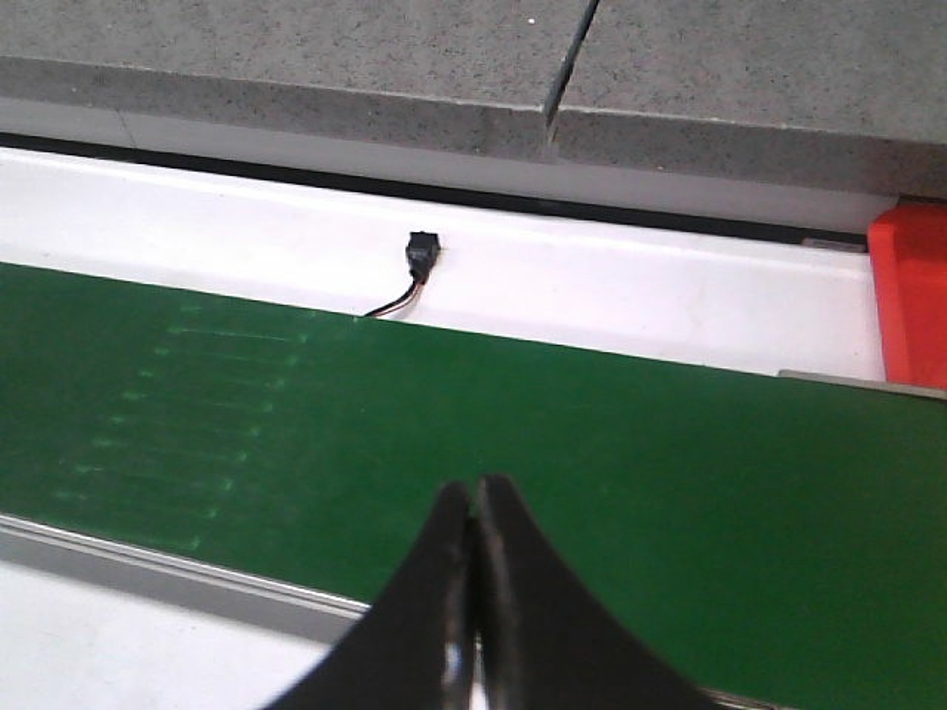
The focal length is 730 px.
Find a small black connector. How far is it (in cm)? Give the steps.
Pixel: (422, 250)
Endpoints: (413, 278), (428, 233)
Size in the image = sqrt((428 - 413)**2 + (278 - 233)**2) = 47 px
Physical size ~ 3.4 cm
Depth = focal length * physical size / size in the image = 730 * 3.4 / 47 = 52.8 cm
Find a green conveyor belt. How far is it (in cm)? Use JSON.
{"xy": [755, 521], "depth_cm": 30.3}
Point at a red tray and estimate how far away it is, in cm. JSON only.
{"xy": [909, 235], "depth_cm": 46.3}
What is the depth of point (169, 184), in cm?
60.5
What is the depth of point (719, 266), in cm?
49.1
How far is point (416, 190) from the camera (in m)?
0.564
